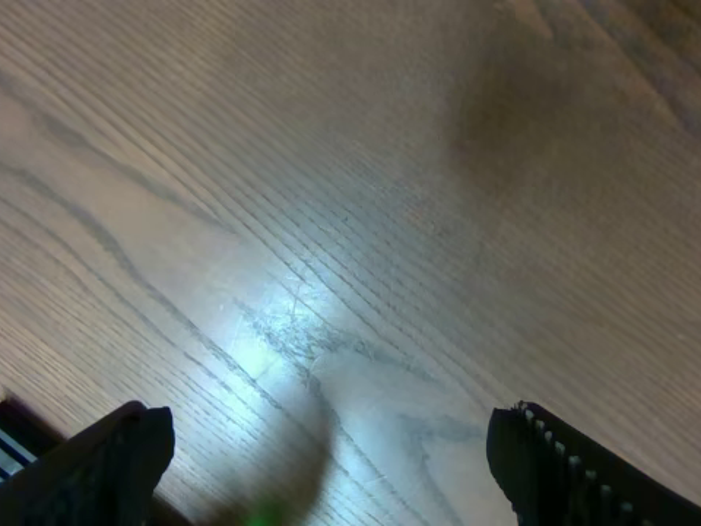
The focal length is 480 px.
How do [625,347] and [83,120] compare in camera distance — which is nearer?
[625,347]

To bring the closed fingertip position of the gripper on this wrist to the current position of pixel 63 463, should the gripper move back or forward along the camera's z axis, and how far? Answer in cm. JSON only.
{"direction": "back", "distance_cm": 2.4}

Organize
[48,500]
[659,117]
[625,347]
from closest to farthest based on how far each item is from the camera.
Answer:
1. [48,500]
2. [659,117]
3. [625,347]

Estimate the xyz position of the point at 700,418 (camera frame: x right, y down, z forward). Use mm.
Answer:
(187, 83, 259)

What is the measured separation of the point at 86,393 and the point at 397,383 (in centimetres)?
21.4

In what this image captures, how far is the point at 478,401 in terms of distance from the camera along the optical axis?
27.7 centimetres

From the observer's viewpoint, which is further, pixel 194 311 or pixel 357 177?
pixel 194 311

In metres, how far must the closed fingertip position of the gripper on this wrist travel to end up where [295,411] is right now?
0.212

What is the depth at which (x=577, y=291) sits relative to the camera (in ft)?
0.849

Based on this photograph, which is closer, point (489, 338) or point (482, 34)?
point (482, 34)

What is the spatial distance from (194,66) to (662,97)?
0.248 metres

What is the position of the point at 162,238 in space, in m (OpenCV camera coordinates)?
(-0.117, -0.015, 0.291)

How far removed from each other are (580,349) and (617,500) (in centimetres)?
21.3

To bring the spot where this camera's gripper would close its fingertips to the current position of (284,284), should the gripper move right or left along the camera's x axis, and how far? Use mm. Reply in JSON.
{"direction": "left", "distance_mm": 35}

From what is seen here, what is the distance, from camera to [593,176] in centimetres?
24.8

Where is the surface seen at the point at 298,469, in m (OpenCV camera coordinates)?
(-0.034, 0.133, 0.302)

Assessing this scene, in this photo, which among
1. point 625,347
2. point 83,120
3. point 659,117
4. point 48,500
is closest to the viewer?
point 48,500

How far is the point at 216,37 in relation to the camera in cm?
26.6

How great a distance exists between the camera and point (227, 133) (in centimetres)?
27.4

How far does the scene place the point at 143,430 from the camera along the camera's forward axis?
0.095 metres

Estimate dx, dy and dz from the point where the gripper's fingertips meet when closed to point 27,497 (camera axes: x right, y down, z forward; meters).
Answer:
(-0.040, -0.002, -0.033)

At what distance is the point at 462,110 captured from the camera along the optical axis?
0.830ft

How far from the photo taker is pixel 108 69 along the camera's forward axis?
27.9 cm

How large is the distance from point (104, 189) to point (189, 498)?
8.47 inches

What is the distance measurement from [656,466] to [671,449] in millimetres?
13

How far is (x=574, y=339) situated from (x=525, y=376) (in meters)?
0.033

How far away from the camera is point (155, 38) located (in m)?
0.272
